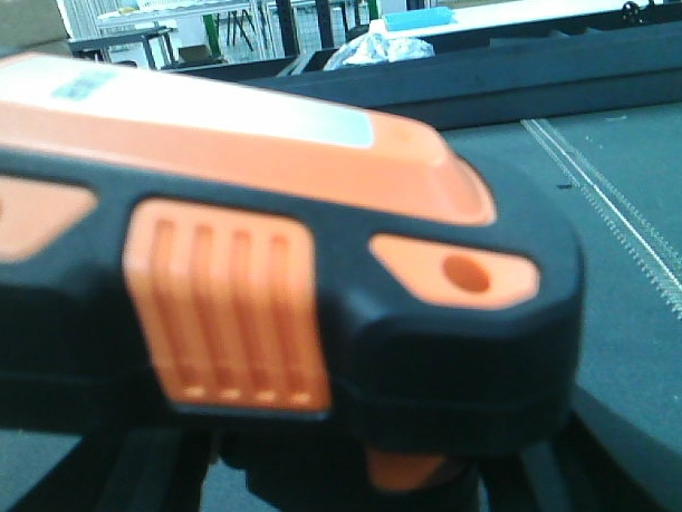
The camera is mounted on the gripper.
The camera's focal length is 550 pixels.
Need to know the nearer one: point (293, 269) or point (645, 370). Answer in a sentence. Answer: Comparing point (293, 269) and point (645, 370), the smaller distance from the camera belongs to point (293, 269).
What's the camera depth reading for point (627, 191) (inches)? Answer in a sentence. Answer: From where the picture was taken, point (627, 191) is about 19.2 inches away.
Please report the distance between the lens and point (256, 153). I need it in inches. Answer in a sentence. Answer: Relative to the camera, point (256, 153) sits at a depth of 2.9 inches.
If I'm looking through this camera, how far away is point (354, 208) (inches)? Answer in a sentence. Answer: From where the picture was taken, point (354, 208) is about 2.8 inches away.
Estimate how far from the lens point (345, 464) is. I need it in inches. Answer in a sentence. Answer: Point (345, 464) has a depth from the camera of 3.7 inches.
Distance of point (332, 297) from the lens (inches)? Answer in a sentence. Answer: Point (332, 297) sits 2.5 inches from the camera.
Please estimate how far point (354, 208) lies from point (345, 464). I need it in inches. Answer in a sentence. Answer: A straight line from point (354, 208) to point (345, 464) would be 1.9 inches long.
